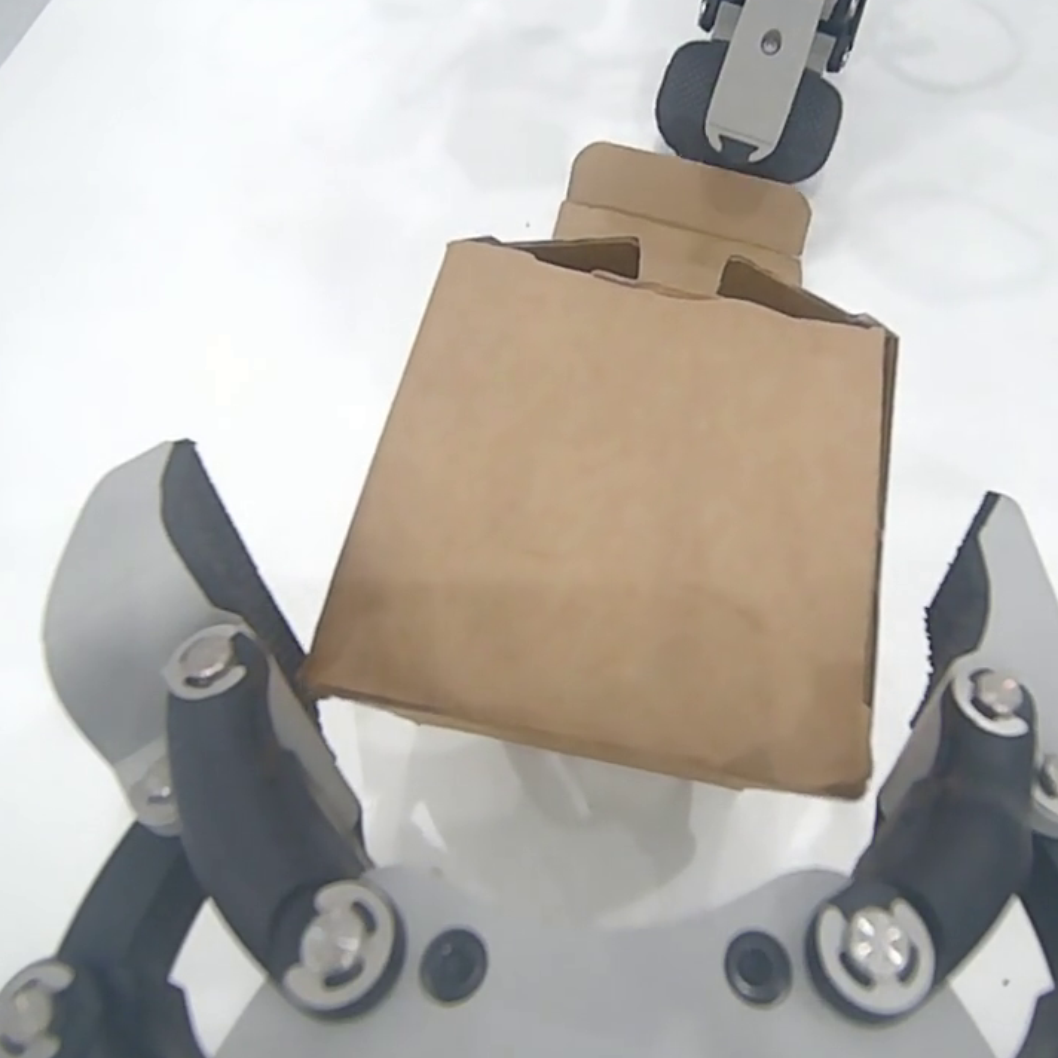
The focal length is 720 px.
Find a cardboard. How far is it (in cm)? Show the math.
Pixel: (615, 537)
Edge pixels: (393, 405), (881, 514)
Size in pixels = sqrt((881 - 393)^2 + (514 - 405)^2) = 500 px
True size: about 7.6 cm
Distance from the camera = focal length * true size / size in pixels = 720 * 7.6 / 500 = 10.9 cm
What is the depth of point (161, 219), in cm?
22.3
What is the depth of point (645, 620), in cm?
9.6
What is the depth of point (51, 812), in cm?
15.5
